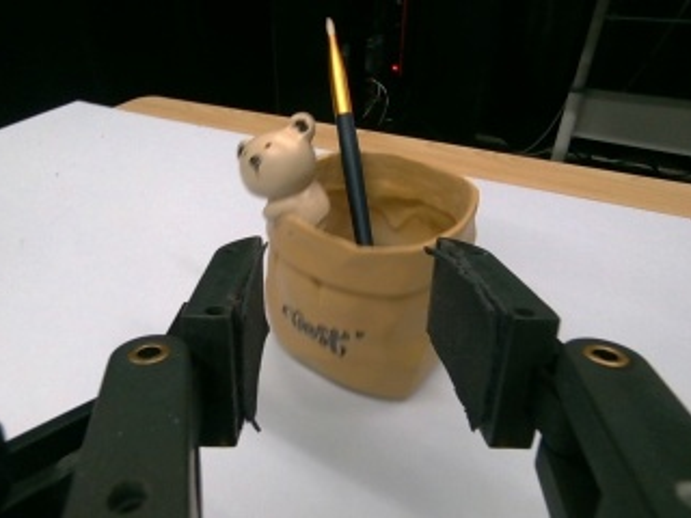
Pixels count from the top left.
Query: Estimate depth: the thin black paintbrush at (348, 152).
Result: Around 7.5 in
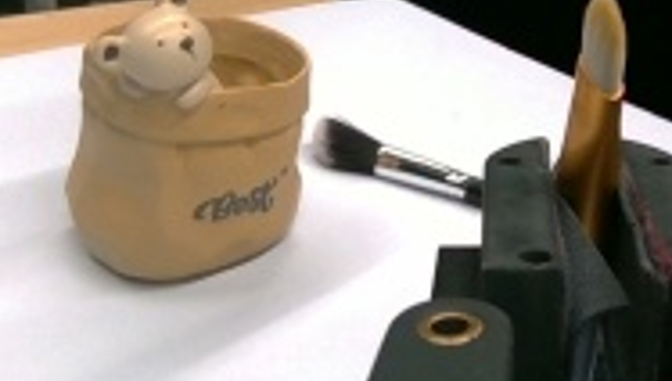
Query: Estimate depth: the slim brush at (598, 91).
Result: Around 3.6 in
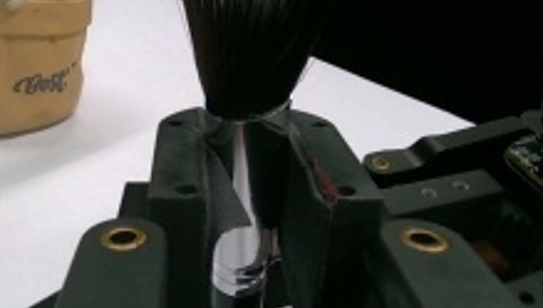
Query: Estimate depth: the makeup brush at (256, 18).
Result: Around 3.2 in
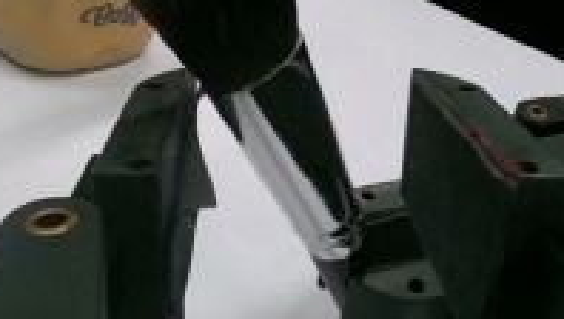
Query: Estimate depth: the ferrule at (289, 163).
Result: Around 3.7 in
